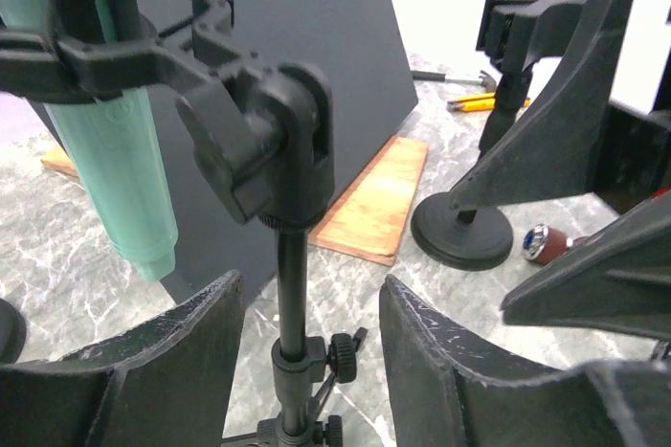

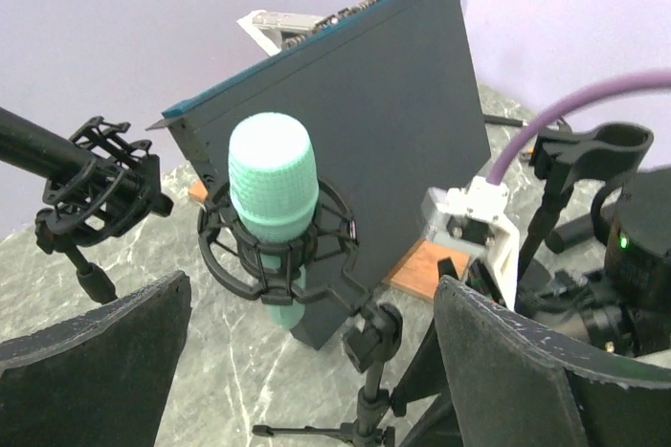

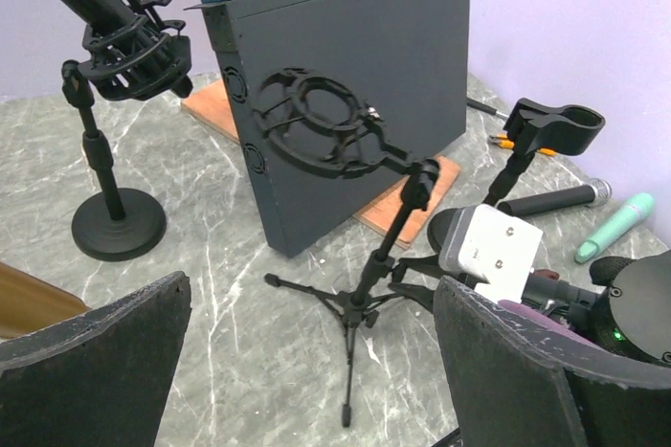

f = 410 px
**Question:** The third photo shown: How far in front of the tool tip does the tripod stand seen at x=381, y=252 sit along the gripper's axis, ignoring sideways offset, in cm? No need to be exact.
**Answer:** 14 cm.

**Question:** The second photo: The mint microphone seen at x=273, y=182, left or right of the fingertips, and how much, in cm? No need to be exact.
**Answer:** 2 cm to the left.

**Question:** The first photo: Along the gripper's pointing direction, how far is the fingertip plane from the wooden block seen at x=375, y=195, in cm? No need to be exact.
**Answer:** 25 cm.

